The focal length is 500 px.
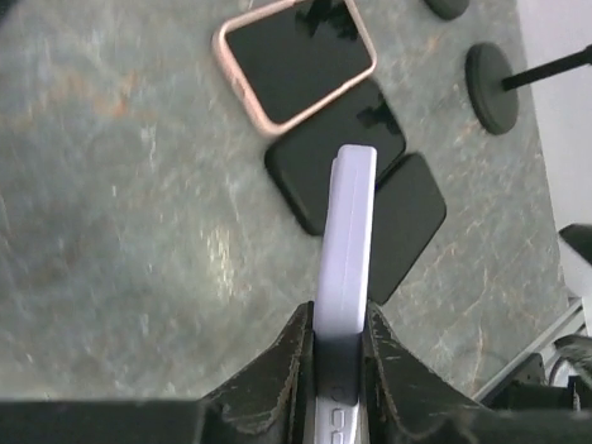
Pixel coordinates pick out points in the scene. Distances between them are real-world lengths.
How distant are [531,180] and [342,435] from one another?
0.627 m

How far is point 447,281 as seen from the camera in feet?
1.586

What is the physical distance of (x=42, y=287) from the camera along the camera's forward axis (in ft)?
0.802

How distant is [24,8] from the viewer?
259 millimetres

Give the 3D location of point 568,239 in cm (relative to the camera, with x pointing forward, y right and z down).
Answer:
(29.6, 17.1, 1.1)

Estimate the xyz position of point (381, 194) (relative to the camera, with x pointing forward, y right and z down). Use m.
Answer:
(0.411, 0.071, -0.023)

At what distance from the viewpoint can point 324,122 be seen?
37.8 centimetres

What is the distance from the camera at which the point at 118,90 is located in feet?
0.933

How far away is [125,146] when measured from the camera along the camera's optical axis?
0.282 meters

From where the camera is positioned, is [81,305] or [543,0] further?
[543,0]

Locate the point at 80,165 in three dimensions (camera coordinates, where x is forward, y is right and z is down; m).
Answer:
(0.265, -0.109, -0.029)

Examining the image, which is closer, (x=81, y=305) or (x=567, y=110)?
(x=81, y=305)

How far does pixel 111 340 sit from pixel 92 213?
0.218 ft

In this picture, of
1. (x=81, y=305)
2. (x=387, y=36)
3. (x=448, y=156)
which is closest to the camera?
(x=81, y=305)

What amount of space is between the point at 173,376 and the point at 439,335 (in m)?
0.276

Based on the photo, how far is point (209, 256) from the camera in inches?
12.09

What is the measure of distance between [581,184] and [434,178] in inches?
14.69

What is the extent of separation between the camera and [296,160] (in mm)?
353

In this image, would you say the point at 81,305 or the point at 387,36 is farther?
the point at 387,36

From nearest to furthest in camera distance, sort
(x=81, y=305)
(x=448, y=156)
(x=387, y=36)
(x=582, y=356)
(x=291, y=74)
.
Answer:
(x=582, y=356), (x=81, y=305), (x=291, y=74), (x=387, y=36), (x=448, y=156)

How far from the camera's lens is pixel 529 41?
2.386ft

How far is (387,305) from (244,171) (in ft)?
0.566

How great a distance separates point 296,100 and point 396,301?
7.45 inches
